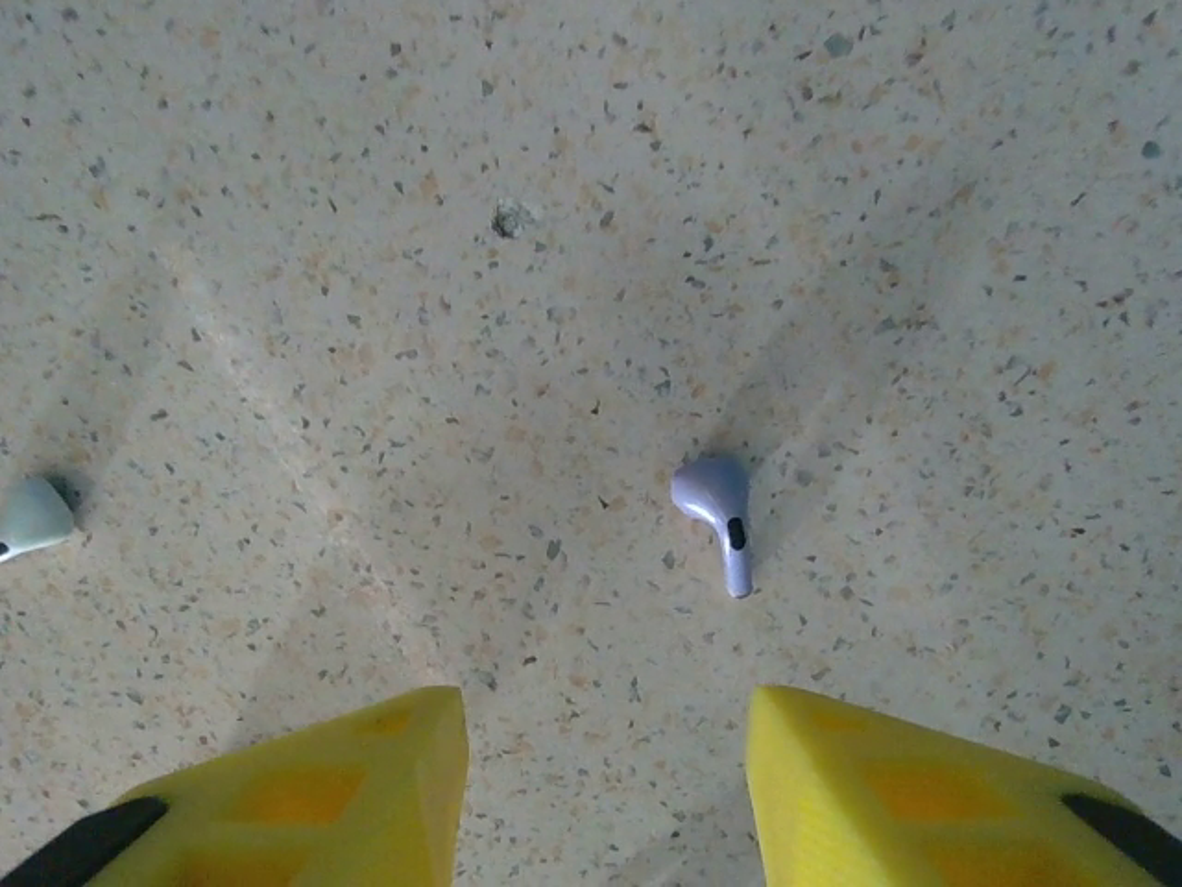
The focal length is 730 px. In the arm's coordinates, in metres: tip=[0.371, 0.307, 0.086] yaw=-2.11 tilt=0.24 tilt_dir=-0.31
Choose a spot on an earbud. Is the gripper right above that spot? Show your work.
Earbud: at (34, 518)
Where the gripper would land: (620, 531)
Error right in the picture ~ -0.137 m
Error up in the picture ~ 0.003 m
Picture right, in the arm's axes = (cos(yaw), sin(yaw)) = (cos(-2.11), sin(-2.11)) = (-0.513, -0.858)
Picture up, in the arm's axes = (-sin(yaw), cos(yaw)) = (0.858, -0.513)
Move = error right * picture right + error up * picture up = -0.137 * (-0.513, -0.858) + 0.003 * (0.858, -0.513) = (0.073, 0.116) m
New position = tip + move = (0.371, 0.307) + (0.073, 0.116) = (0.444, 0.423) m
Distance to move = sqrt(0.073**2 + 0.116**2) = 0.137 m
Lined up (within 0.02 m)? 0.137 >= 0.02, so no
